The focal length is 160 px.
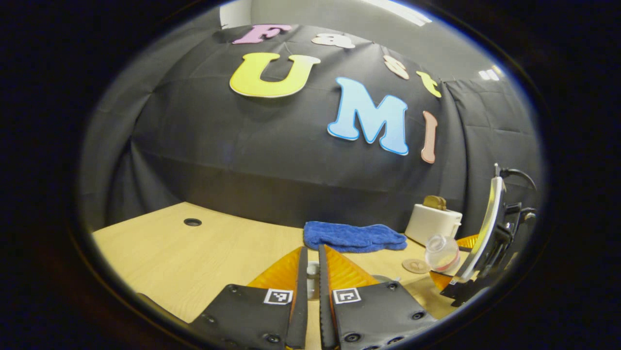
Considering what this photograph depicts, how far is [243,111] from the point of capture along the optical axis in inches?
18.25

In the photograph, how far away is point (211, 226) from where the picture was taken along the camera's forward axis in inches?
14.25

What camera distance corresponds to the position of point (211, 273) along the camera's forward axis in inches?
6.93

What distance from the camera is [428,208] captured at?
18.39 inches

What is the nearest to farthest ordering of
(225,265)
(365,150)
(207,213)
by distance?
(225,265)
(207,213)
(365,150)

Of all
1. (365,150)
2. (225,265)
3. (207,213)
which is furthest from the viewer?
(365,150)

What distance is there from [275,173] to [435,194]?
79.0 centimetres

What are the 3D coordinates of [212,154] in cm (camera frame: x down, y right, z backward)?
(-10.0, -33.9, -45.4)

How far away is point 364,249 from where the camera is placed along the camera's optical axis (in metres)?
0.388

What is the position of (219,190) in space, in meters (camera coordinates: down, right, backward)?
(0.044, -0.322, -0.479)

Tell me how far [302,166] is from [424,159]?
58.3 centimetres

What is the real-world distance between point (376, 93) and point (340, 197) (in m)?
0.551

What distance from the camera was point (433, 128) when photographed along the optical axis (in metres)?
0.604

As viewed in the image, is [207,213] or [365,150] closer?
[207,213]

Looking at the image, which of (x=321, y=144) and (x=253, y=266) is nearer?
(x=253, y=266)

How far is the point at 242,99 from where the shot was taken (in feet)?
1.496

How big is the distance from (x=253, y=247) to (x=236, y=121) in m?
0.454

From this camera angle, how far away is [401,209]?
587mm

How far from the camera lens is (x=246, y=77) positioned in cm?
44.0

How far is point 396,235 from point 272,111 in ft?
2.204

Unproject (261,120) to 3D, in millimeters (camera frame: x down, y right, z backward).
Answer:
(-233, -170, -481)

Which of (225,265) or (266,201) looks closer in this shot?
(225,265)

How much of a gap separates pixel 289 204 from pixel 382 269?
371mm
